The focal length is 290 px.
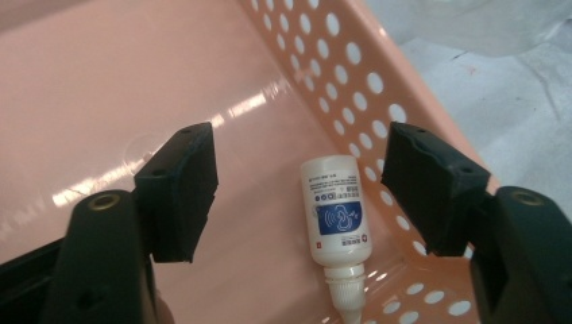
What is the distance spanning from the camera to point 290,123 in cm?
17.9

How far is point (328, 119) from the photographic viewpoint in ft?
0.540

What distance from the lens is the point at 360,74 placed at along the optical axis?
0.120m

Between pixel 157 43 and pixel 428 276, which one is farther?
pixel 157 43

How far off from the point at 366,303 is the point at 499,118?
15.1 cm

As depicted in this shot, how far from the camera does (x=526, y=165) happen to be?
19.0 cm

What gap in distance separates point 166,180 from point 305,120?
0.119 metres

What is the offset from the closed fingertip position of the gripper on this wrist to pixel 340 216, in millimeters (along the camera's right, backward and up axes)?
(21, -30, -30)

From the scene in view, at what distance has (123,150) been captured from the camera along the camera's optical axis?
0.166 meters

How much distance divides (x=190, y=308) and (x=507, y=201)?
0.148 m

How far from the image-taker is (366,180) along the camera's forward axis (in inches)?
6.37

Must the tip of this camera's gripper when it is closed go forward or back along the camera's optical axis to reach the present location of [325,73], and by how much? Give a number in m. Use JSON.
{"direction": "forward", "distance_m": 0.035}

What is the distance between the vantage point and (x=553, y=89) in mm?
205

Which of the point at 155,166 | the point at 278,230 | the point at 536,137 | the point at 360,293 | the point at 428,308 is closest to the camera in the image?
the point at 155,166

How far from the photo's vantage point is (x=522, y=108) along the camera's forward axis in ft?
0.653

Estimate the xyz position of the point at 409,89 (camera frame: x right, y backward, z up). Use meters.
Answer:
(0.043, -0.101, 0.025)

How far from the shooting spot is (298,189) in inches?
6.74

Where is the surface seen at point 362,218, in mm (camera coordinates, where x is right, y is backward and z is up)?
(36, -141, -27)

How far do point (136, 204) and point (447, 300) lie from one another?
4.44 inches

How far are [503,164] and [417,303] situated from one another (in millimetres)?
122

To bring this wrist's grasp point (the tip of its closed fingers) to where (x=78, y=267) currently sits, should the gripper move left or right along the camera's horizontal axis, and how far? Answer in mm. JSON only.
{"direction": "left", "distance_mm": 43}

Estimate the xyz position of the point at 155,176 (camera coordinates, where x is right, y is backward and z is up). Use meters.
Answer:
(-0.032, -0.072, -0.003)

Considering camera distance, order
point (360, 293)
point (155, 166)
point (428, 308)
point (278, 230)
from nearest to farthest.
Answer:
point (155, 166)
point (428, 308)
point (360, 293)
point (278, 230)

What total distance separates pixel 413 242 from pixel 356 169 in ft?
0.153

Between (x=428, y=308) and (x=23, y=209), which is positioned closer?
(x=428, y=308)

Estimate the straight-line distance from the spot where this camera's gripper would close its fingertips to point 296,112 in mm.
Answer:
77

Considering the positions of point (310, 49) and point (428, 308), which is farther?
point (310, 49)
